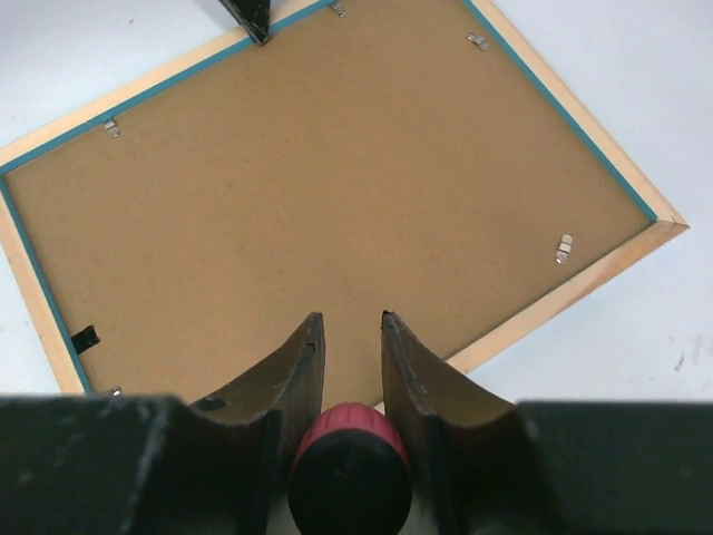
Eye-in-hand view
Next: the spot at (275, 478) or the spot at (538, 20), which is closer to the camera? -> The spot at (275, 478)
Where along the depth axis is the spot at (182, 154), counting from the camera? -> 34.8 cm
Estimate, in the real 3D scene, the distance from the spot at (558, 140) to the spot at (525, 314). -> 14.4 cm
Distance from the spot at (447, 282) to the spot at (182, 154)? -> 23.3 cm
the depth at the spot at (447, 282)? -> 31.2 cm
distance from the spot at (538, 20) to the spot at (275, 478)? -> 43.8 cm
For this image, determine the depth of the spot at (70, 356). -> 30.7 cm
